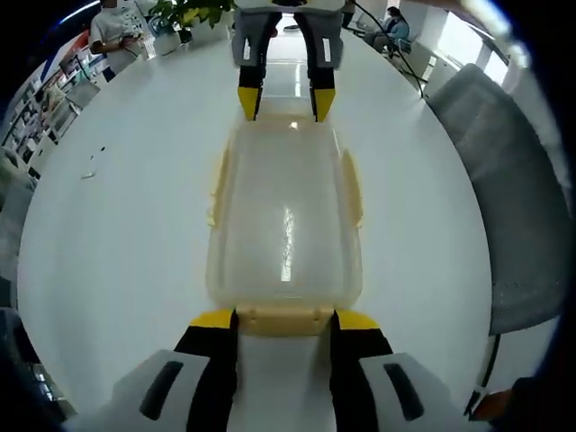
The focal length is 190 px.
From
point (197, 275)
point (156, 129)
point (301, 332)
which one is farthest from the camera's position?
point (156, 129)

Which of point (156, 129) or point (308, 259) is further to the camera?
point (156, 129)

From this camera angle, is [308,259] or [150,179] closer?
[308,259]

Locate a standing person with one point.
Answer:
(113,31)

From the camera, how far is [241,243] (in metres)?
0.135

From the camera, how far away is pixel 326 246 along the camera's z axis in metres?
0.135

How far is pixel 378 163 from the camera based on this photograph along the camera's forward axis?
0.172 metres

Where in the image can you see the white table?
(118, 234)

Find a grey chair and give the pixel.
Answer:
[508,206]

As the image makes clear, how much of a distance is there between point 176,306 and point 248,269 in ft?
0.220

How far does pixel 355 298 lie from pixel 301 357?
0.188 ft

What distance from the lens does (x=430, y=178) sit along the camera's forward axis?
169 mm

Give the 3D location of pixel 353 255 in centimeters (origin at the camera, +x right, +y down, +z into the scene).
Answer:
(4.9, 2.4, 13.2)

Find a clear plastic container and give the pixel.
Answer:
(283,216)

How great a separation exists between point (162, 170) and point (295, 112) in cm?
16.4

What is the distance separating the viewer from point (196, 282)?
0.127m

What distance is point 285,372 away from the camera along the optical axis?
0.104m

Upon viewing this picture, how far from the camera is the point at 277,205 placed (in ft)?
0.483

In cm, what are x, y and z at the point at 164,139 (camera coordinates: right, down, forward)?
(-15.2, -10.4, 18.6)

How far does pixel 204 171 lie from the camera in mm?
164

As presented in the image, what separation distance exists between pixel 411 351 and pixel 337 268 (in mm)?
105
